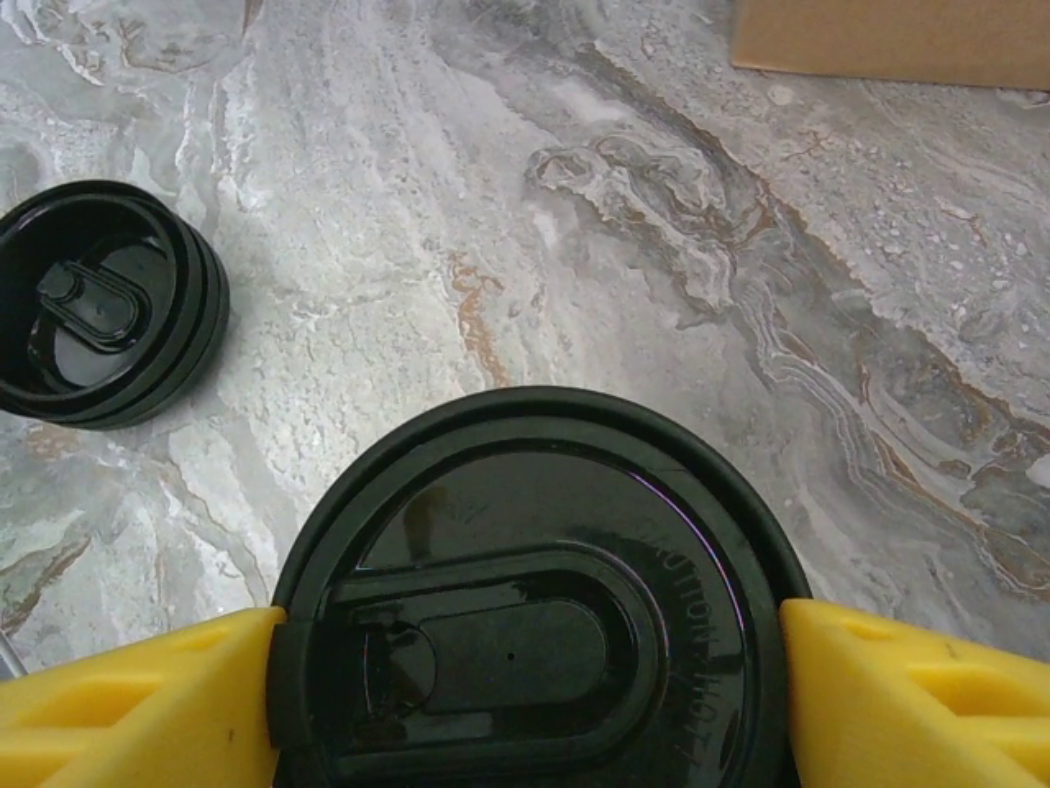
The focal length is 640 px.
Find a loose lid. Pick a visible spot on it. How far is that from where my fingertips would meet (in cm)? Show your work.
Where the fingertips would meet: at (534, 637), depth ≈ 9.3 cm
Loose lid: at (99, 302), depth ≈ 24.1 cm
Ahead = object depth - fingertip depth = 24.1 - 9.3 = 14.8 cm
Right of the fingertips ≈ -16.4 cm
Down from the fingertips ≈ -7.0 cm
Straight-line distance = √(ahead² + right² + down²) = √(14.8² + (-16.4)² + (-7.0)²) = 23.2 cm
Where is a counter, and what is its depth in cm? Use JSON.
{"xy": [688, 214], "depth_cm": 25.5}
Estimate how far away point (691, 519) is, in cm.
9.6
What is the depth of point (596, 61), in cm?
28.5
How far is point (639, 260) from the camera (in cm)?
25.1
